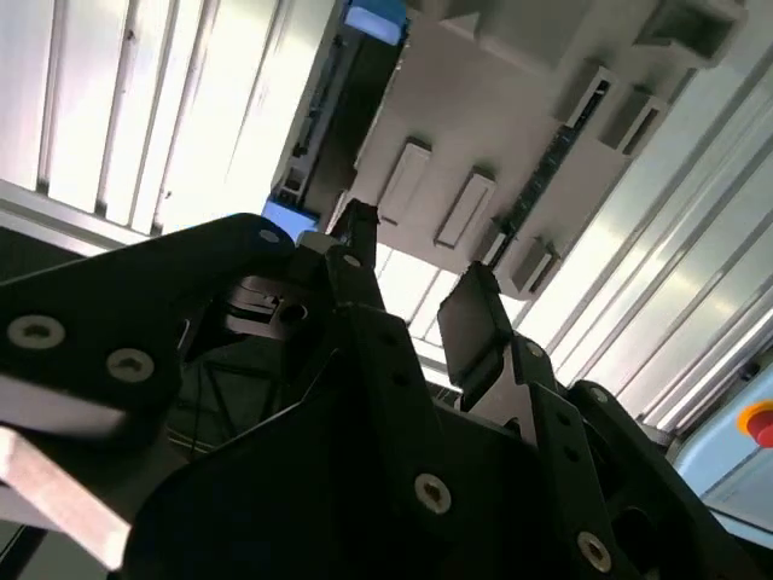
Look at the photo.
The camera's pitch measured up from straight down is 29 degrees.
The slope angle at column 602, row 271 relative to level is 0 degrees.
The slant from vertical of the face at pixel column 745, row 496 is 89 degrees.
